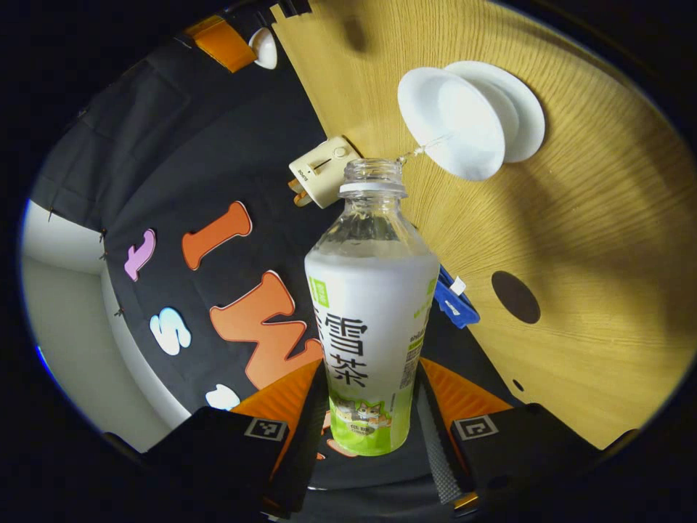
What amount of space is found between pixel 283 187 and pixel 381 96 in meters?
0.49

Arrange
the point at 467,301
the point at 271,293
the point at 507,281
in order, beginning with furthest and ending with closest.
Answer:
the point at 271,293
the point at 467,301
the point at 507,281

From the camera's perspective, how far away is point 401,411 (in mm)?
106

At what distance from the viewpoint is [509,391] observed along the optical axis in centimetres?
51.1

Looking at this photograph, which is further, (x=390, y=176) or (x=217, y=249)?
(x=217, y=249)

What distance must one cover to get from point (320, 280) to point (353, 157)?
500 mm

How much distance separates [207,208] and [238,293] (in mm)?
343

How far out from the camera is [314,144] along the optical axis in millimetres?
628

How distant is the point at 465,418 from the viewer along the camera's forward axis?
0.06 metres

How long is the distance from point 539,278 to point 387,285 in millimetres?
224

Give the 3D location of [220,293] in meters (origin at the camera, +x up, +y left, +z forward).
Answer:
(-0.118, 0.427, 0.680)

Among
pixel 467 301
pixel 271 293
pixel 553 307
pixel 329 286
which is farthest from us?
pixel 271 293

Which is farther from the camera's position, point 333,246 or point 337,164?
point 337,164

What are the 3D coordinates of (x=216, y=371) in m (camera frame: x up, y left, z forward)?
(-0.458, 0.503, 0.673)

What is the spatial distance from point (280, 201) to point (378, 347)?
66.8cm

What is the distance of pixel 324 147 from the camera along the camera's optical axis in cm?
50.0

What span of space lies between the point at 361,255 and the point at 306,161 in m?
0.50

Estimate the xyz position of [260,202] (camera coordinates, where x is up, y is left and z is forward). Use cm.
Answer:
(20.9, 27.8, 66.9)

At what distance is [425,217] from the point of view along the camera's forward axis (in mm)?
417

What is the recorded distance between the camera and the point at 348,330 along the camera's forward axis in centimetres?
8.7

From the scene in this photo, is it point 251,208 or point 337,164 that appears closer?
point 337,164

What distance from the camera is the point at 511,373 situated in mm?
435

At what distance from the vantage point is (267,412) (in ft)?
0.26
